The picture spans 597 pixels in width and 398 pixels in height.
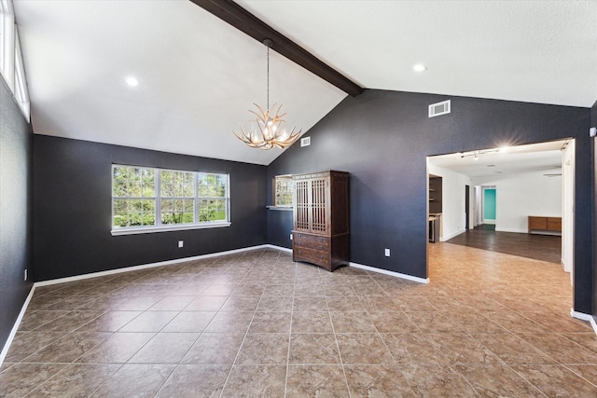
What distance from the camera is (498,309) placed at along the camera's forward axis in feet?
9.21

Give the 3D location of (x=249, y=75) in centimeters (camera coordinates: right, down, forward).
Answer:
(-76, -194, 367)

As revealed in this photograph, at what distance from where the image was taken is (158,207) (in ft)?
16.0

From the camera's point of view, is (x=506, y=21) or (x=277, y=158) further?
(x=277, y=158)

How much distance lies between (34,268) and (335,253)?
189 inches

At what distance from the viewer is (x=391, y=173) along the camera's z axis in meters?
4.12

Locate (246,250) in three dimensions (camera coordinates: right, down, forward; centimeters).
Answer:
(-134, 133, 609)

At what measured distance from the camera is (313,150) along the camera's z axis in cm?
539

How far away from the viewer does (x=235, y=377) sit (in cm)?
178

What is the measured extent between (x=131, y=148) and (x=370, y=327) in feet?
16.4

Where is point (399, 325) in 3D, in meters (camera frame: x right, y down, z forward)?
(1.07, 1.34, 2.48)

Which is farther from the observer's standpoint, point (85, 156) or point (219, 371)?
point (85, 156)

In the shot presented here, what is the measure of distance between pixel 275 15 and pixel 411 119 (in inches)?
102

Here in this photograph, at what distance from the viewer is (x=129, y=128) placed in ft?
13.2

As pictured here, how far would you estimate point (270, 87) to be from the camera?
402 centimetres

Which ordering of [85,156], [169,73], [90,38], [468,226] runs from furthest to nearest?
[468,226]
[85,156]
[169,73]
[90,38]

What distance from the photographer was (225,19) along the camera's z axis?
2.66 meters

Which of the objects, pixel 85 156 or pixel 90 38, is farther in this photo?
pixel 85 156

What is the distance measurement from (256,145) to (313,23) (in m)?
1.64

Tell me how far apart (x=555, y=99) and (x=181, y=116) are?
5.06 m

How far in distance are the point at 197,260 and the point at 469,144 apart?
5.41 meters

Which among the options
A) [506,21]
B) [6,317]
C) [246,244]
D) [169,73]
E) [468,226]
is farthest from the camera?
[468,226]

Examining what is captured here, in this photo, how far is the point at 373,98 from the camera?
4.34m
